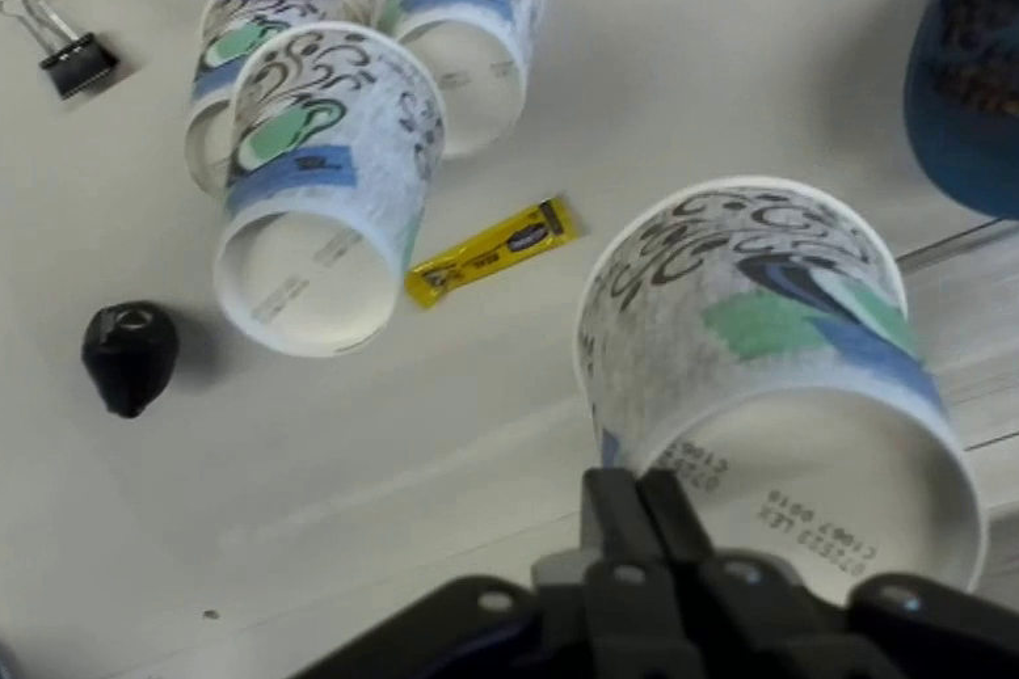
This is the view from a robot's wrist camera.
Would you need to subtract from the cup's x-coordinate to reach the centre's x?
no

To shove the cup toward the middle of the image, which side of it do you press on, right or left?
left

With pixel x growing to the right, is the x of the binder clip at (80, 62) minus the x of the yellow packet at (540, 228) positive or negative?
negative

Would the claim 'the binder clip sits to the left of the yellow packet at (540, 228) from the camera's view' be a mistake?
no

